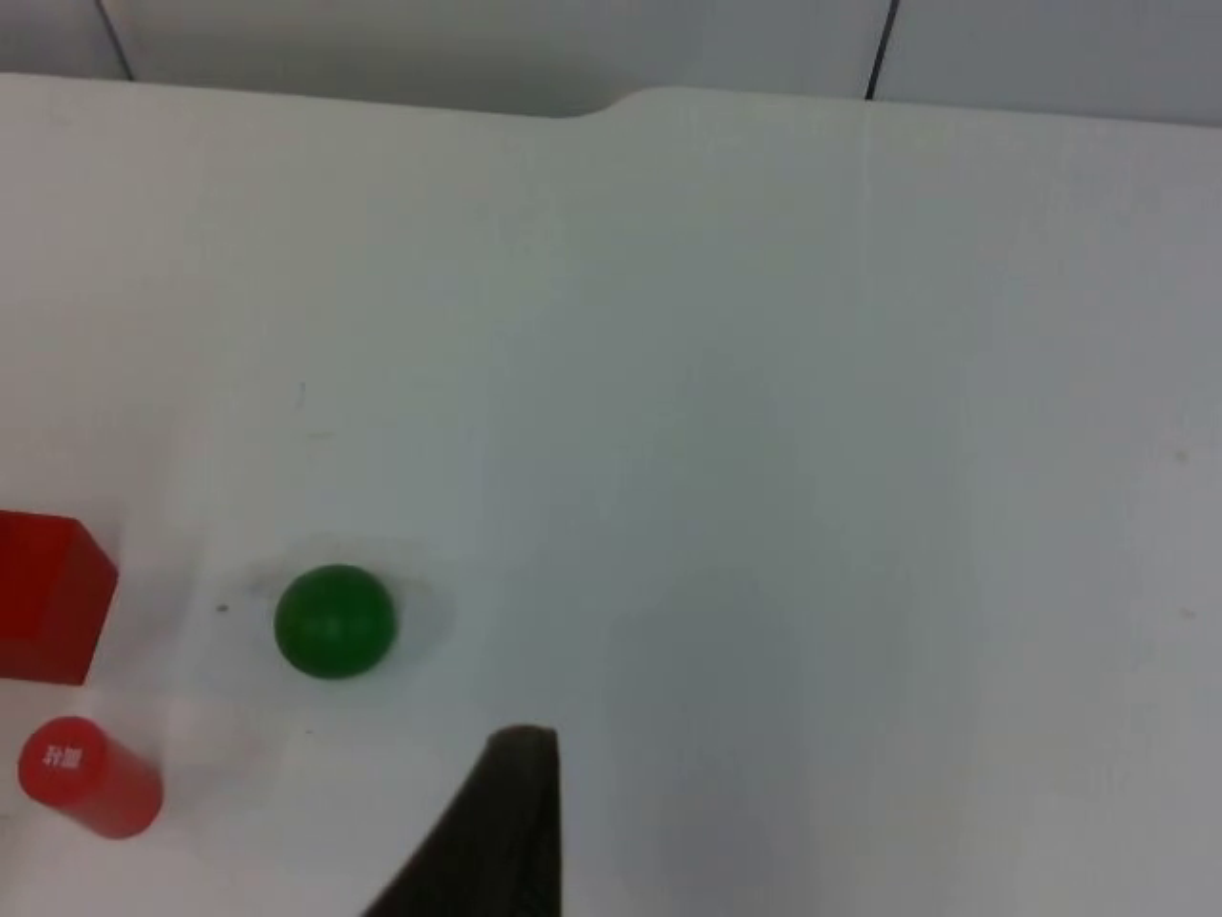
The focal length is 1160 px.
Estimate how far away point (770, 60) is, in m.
0.601
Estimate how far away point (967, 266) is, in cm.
56.7
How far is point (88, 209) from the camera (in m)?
0.569
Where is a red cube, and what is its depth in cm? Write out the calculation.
Location: (58, 577)
Opposite edges: (58, 518), (58, 682)
Size in the image = 682 − 518 = 164 px
Real size ≈ 6.4 cm
Distance = focal length × real size ÷ size in the image = 1160 × 6.4 ÷ 164 = 45.3 cm
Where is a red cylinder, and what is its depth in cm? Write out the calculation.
Location: (73, 768)
Opposite edges: (70, 817), (113, 740)
Size in the image = √((113 − 70)² + (817 − 740)²) = 88 px
Real size ≈ 2.7 cm
Distance = focal length × real size ÷ size in the image = 1160 × 2.7 ÷ 88 = 35.6 cm
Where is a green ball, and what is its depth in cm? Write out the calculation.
Location: (337, 629)
Opposite edges: (275, 621), (396, 621)
Size in the image = 396 − 275 = 121 px
Real size ≈ 4.4 cm
Distance = focal length × real size ÷ size in the image = 1160 × 4.4 ÷ 121 = 42.2 cm
